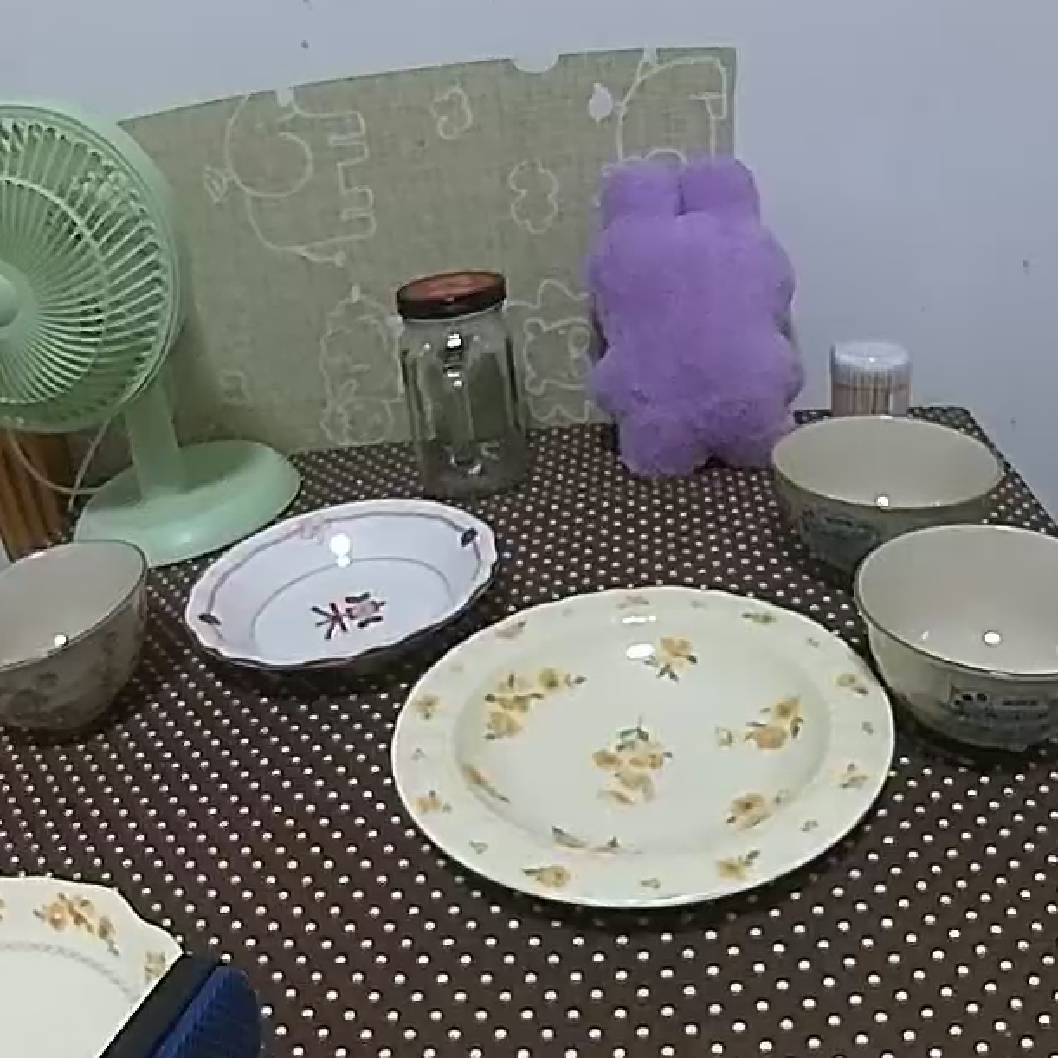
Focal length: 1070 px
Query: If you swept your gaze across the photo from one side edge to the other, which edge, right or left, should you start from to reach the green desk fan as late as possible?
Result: Right
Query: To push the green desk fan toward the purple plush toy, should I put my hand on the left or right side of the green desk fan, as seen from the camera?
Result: Left
